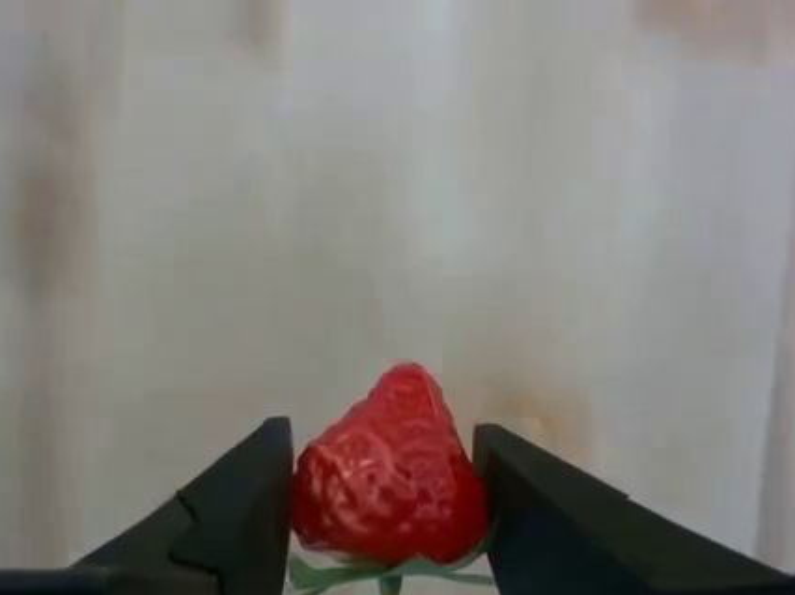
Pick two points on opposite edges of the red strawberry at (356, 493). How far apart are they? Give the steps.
Real size: about 2.9 cm
Edges: (293, 522), (461, 447)
Size in the image = sqrt((461 - 293)^2 + (522 - 447)^2) = 184 px
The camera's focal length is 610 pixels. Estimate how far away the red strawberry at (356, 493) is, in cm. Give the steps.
Distance = focal length * real size / size in the image = 610 * 2.9 / 184 = 9.6 cm
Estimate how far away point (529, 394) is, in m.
0.152
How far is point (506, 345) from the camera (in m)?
0.151
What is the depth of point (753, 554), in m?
0.151
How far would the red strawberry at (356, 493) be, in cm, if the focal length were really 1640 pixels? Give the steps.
Distance = focal length * real size / size in the image = 1640 * 2.9 / 184 = 25.8 cm
